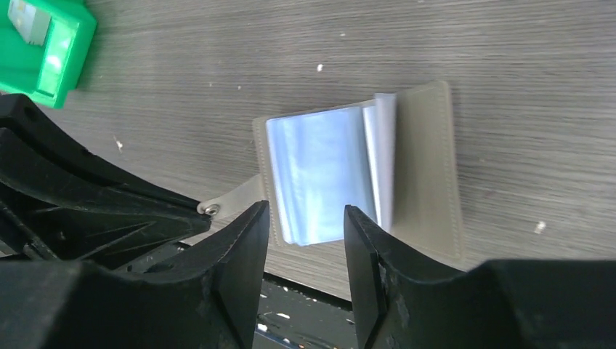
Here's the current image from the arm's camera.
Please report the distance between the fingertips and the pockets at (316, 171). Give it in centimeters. 8.6
